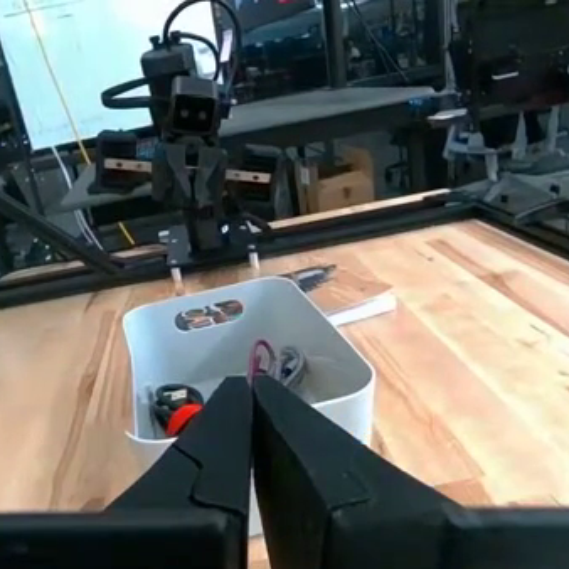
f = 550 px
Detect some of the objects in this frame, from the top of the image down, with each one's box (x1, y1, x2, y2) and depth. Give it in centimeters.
1. cardboard box: [296, 146, 375, 214]; 329.1 cm
2. white plastic bin: [123, 278, 375, 471]; 46.3 cm
3. white plastic strip: [328, 293, 397, 328]; 54.2 cm
4. coiled gray cable: [249, 340, 308, 387]; 42.6 cm

